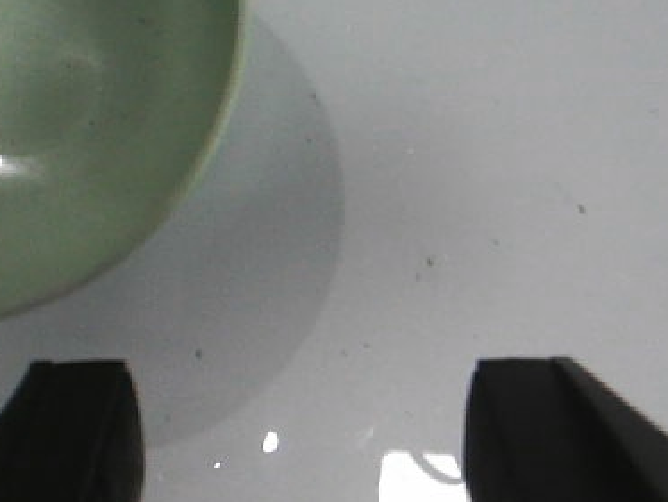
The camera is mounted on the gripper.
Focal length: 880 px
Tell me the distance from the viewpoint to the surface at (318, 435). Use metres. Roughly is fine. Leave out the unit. 0.25
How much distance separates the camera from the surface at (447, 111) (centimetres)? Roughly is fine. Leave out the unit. 25
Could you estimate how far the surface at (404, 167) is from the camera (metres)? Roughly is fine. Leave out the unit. 0.25
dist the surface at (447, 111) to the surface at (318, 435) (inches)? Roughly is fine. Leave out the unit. 4
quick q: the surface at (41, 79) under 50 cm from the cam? Yep
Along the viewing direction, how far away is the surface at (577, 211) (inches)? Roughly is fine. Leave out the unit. 10
